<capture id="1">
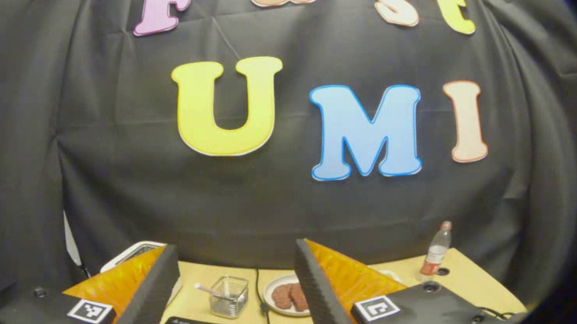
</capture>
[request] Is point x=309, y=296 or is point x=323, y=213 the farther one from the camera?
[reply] point x=323, y=213
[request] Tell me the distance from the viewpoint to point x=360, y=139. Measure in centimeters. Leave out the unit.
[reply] 76.6
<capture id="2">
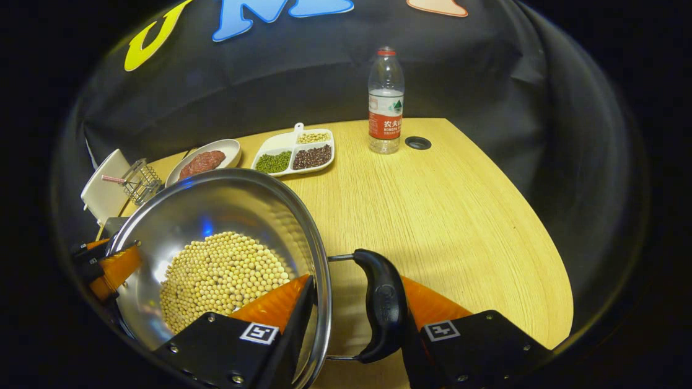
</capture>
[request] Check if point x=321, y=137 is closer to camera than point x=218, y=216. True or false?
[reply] False
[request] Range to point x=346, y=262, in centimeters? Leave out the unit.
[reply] 21.1
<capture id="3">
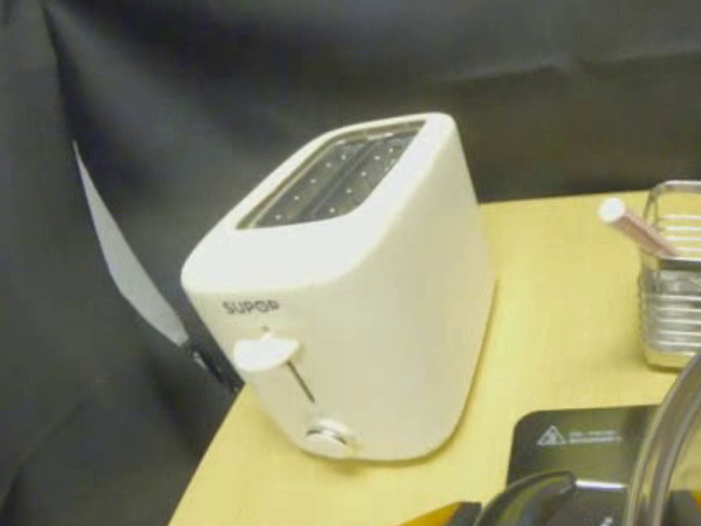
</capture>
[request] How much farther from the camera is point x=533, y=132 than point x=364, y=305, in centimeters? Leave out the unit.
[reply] 24.3
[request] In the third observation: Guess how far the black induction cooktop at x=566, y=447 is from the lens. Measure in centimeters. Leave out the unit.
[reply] 27.0
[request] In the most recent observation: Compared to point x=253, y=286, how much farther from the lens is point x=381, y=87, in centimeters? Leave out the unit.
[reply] 26.6
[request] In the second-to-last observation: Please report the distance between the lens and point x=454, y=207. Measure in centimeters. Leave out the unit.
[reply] 25.3
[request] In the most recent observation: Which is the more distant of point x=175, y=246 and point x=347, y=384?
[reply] point x=175, y=246
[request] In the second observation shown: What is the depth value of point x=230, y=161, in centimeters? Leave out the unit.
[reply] 34.6
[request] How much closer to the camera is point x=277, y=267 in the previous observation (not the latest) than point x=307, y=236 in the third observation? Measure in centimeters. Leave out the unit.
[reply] 13.4
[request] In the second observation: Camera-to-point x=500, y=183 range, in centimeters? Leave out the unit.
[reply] 27.9
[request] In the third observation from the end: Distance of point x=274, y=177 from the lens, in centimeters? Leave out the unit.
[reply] 77.4
